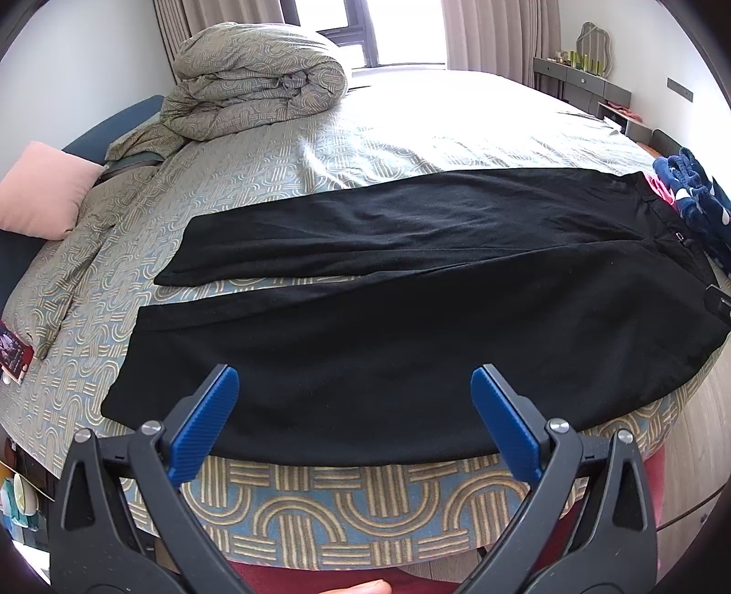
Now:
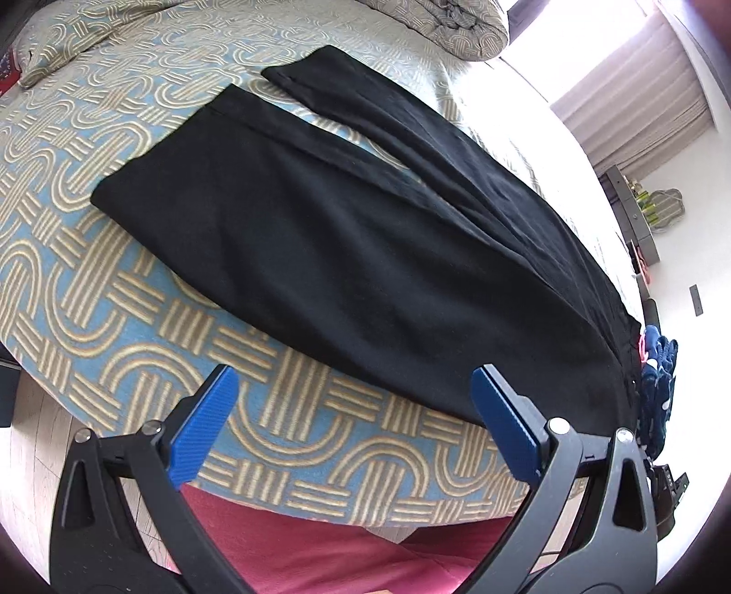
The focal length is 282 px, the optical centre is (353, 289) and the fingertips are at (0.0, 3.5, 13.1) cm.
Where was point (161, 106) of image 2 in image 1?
[117, 342]
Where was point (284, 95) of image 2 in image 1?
[174, 289]
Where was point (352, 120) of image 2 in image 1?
[222, 273]
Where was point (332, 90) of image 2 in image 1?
[202, 260]
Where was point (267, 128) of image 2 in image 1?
[169, 325]
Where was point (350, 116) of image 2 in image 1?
[220, 270]
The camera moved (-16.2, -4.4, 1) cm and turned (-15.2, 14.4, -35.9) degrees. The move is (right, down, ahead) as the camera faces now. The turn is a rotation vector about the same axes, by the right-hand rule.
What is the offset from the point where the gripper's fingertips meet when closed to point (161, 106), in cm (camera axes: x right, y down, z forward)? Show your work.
Match in image 1: (117, 342)
Lens distortion: too large to triangulate
Depth: about 15.4 cm
Right of the camera: about -16.0 cm
Down from the camera: about -15.2 cm
Offset = (right, down, depth) - fingertips = (-16.0, -15.2, 15.4) - (0.0, 3.5, 13.1) = (-16.0, -18.7, 2.3) cm
Between the fingers? no
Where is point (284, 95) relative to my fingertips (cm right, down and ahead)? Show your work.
Match in image 1: (174, 289)
Lens distortion: too large to triangulate
Depth: about 21.1 cm
Right of the camera: about -6.4 cm
Down from the camera: about -18.0 cm
Offset = (right, down, depth) - fingertips = (-6.4, -18.0, 21.1) - (0.0, 3.5, 13.1) = (-6.4, -21.5, 8.0) cm
Between the fingers? no
